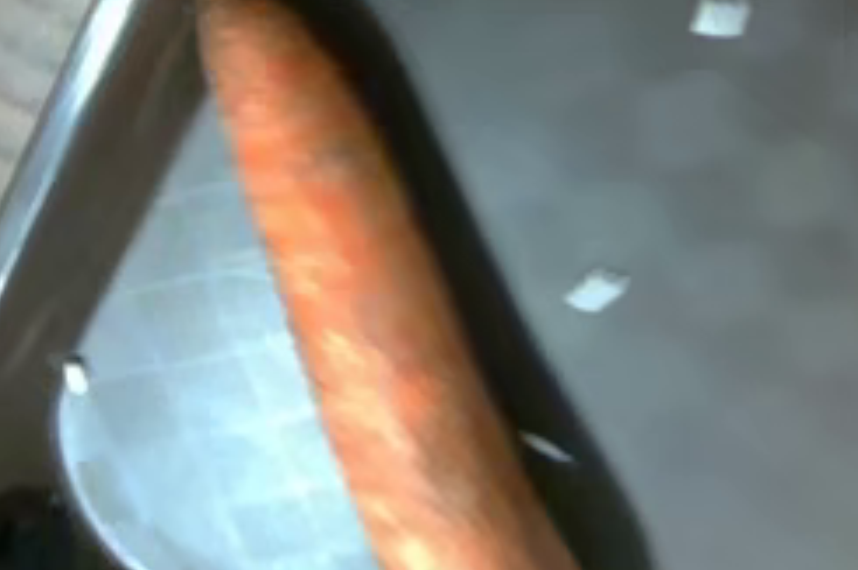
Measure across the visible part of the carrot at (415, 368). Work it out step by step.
Physical size ~ 2.0 cm
Edge pixels: (321, 412), (467, 344)
Size in pixels = sqrt((467 - 321)**2 + (412 - 344)**2) = 161 px
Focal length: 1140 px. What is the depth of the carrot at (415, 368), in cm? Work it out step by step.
Distance = focal length * physical size / size in pixels = 1140 * 2.0 / 161 = 14.2 cm
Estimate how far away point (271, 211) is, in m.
0.137
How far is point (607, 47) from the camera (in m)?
0.144
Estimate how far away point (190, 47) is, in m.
0.144
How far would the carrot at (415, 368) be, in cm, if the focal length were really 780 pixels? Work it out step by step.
Distance = focal length * physical size / size in pixels = 780 * 2.0 / 161 = 9.7 cm
